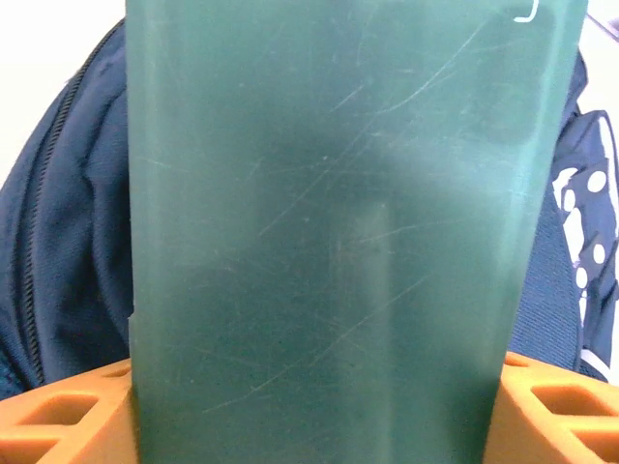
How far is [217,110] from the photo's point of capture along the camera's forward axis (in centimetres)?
6.1

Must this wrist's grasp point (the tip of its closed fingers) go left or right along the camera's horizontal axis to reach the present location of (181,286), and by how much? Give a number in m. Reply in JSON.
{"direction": "left", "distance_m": 0.023}

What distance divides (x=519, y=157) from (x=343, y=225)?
0.104 feet

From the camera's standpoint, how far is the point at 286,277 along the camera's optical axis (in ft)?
0.215

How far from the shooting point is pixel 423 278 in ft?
0.215

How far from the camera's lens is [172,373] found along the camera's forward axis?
0.068 metres

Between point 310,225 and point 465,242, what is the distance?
0.027 metres

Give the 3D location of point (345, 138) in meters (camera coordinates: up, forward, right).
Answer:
(0.015, 0.061, 0.006)

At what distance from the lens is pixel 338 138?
0.200 feet

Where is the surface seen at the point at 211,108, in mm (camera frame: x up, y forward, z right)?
(20, 61, -15)

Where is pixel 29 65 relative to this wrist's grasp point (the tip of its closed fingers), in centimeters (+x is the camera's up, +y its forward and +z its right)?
(10.8, 7.3, -12.4)

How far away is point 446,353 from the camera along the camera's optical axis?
0.068 meters

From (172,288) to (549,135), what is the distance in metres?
0.071

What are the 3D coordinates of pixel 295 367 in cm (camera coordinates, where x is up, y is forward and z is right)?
(-2.5, 6.9, -0.2)

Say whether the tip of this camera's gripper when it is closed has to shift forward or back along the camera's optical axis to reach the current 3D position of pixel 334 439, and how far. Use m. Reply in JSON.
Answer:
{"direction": "back", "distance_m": 0.022}

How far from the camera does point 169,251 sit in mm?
66

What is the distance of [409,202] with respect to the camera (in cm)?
6.3

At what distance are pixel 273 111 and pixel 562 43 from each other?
48mm

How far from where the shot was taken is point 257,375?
0.069 m

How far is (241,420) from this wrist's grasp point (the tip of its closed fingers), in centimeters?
2.7
